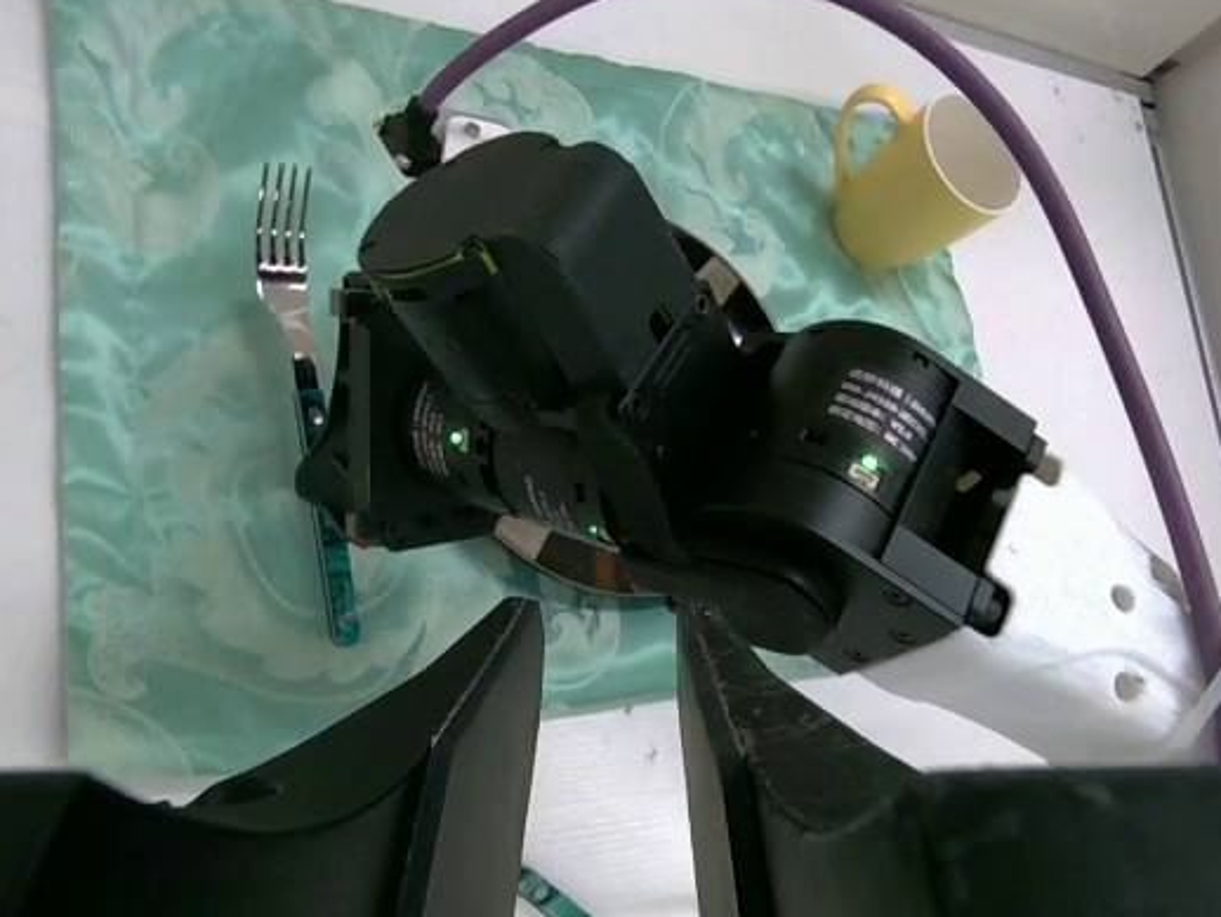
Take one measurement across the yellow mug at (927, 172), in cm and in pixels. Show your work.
Actual size ≈ 8.8 cm
Edges: (927, 104), (927, 253)
Apparent size = 253 - 104 = 149 px
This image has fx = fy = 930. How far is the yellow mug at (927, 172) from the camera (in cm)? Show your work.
Distance from the camera = focal length × actual size / apparent size = 930 × 8.8 / 149 = 54.9 cm
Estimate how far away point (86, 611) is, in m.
0.382
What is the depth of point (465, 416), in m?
0.289
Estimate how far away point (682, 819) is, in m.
0.484
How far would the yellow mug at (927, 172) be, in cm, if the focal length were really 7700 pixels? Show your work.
Distance from the camera = focal length × actual size / apparent size = 7700 × 8.8 / 149 = 454.8 cm
